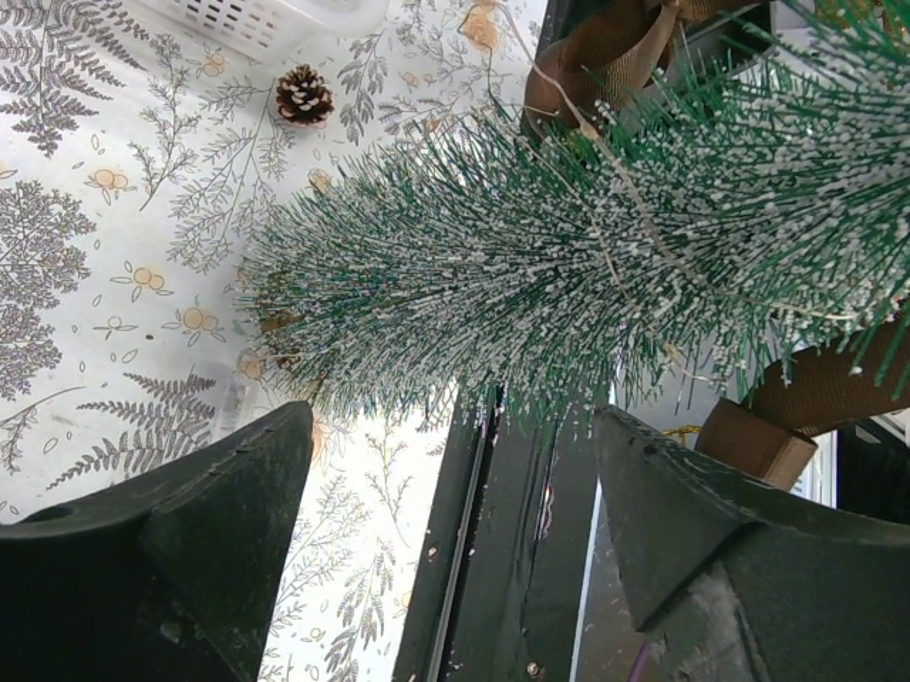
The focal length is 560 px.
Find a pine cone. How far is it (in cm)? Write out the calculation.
Location: (302, 95)
Edge pixels: (278, 113), (324, 85)
Size in pixels = sqrt((324 - 278)^2 + (113 - 85)^2) = 54 px
Actual size ≈ 3.8 cm
Depth = focal length * actual size / size in pixels = 560 * 3.8 / 54 = 39.4 cm
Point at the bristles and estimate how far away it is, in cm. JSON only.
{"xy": [597, 242], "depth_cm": 13.8}
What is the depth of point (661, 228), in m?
0.123
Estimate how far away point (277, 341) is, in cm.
34.9
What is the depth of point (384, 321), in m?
0.208
